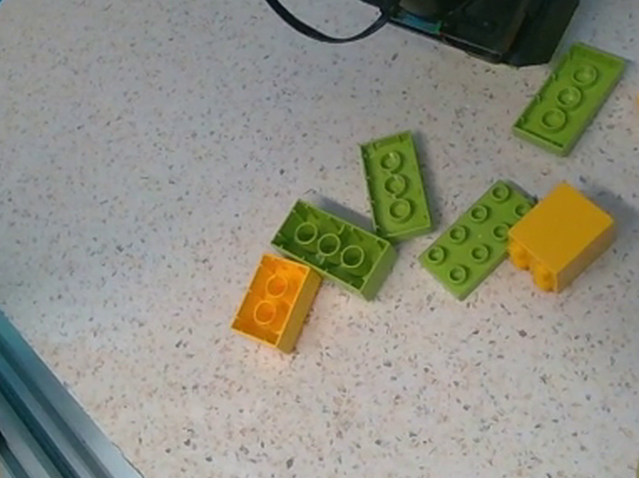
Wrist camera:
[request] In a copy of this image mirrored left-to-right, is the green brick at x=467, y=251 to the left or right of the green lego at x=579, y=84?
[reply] right
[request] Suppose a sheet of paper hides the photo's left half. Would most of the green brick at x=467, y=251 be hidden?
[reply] no
